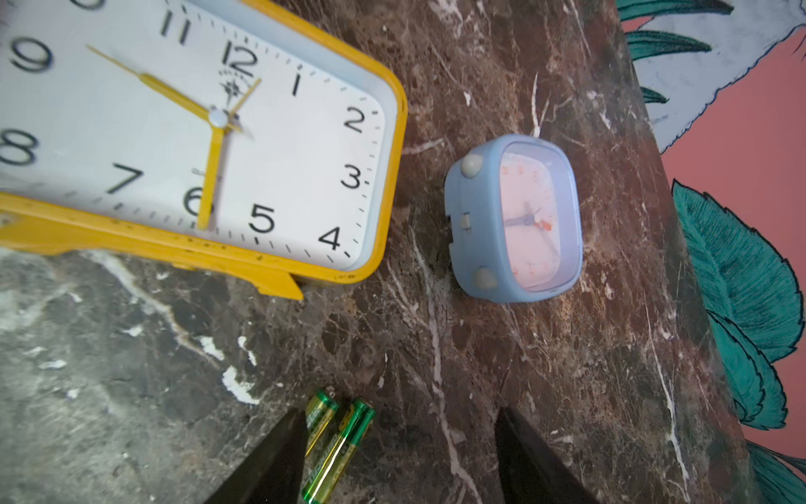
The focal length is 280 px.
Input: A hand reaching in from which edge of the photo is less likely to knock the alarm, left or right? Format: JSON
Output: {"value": "right"}
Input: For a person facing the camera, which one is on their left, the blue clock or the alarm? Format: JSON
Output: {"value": "the blue clock"}
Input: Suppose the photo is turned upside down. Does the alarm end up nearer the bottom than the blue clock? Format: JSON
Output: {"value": "yes"}
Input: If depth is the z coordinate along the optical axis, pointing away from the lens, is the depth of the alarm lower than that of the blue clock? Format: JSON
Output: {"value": "yes"}
